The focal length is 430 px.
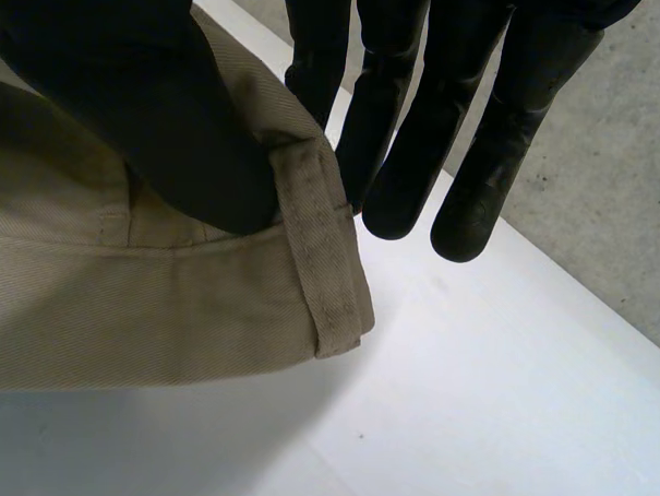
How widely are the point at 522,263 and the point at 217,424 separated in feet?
1.46

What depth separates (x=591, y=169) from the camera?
562 mm

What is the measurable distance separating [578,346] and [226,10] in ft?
2.31

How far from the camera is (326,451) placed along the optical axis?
0.845 feet

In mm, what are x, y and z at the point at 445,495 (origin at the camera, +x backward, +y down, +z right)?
(-276, 160, 75)

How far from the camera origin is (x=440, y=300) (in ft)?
1.36

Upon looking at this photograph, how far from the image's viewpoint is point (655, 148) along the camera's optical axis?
1.724 feet

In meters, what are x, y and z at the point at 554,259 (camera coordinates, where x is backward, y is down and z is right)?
(-0.610, 0.016, 0.319)

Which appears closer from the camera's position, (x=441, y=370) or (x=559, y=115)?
(x=441, y=370)

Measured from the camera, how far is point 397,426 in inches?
11.56

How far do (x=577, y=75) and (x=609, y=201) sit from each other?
6.58 inches

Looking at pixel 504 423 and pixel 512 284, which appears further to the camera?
pixel 512 284

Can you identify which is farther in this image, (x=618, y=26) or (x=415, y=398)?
(x=618, y=26)

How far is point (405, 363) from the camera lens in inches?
13.21

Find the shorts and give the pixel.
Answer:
[322,274]

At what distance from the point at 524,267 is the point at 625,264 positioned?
150 mm

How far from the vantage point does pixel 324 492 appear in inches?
9.52

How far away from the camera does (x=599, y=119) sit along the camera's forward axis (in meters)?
0.55
